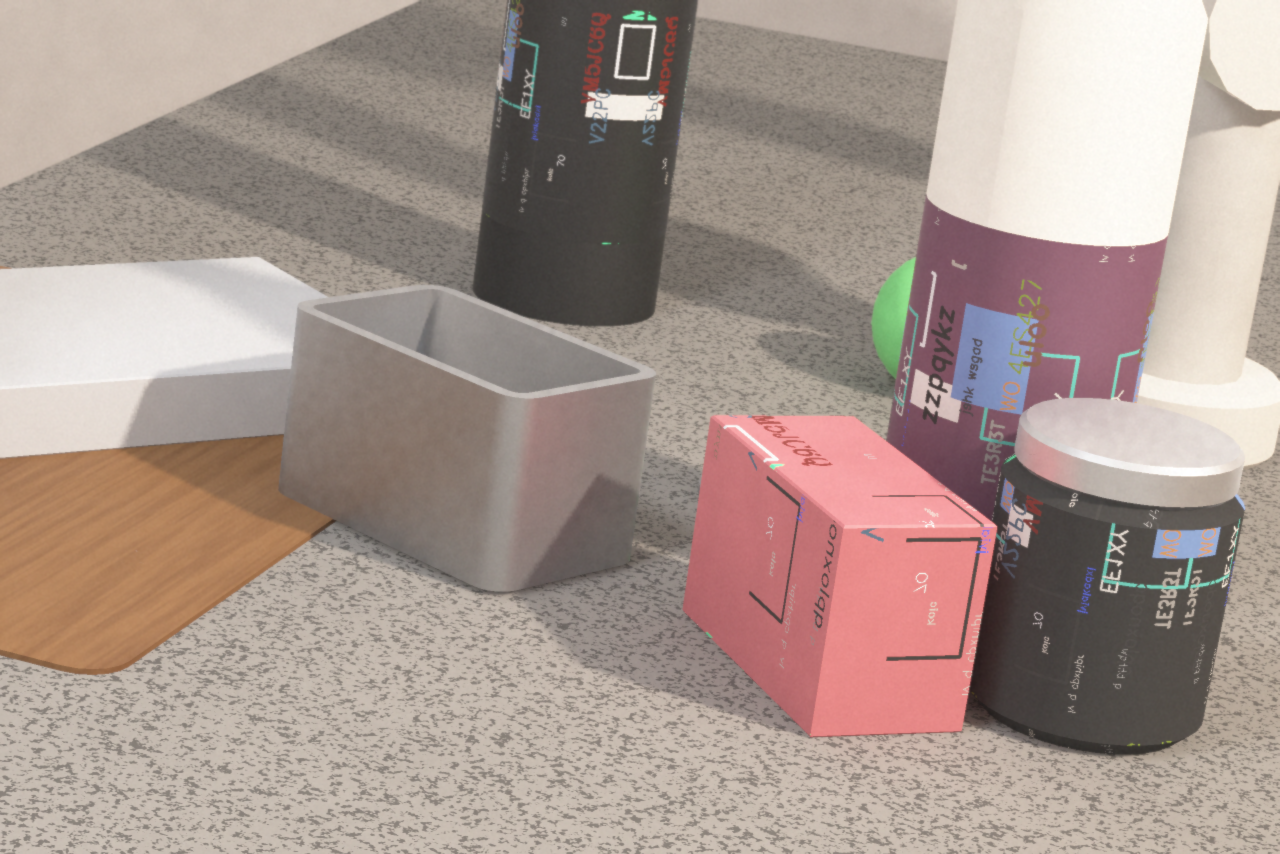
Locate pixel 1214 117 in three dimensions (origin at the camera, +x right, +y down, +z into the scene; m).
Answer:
(0.246, -0.133, 1.413)

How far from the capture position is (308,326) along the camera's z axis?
1.227 meters

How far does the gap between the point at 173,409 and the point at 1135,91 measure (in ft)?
1.304

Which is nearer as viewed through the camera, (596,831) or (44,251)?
(596,831)

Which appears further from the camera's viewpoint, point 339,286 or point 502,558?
point 339,286

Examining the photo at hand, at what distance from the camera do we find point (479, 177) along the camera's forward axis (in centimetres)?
178.8

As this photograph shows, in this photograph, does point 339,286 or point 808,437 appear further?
point 339,286

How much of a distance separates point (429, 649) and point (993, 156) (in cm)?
26.0

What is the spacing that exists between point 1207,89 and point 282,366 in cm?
41.7

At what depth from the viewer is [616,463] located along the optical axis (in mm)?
1205

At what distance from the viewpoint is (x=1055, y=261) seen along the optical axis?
115.0 cm

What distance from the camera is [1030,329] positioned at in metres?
1.158

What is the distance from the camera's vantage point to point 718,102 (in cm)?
206.1

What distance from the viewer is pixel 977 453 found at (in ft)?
3.853

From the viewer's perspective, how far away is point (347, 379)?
1.216 metres

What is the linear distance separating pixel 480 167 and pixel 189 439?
546mm

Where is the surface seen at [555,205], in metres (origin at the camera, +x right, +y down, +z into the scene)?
(-0.039, -0.102, 1.517)
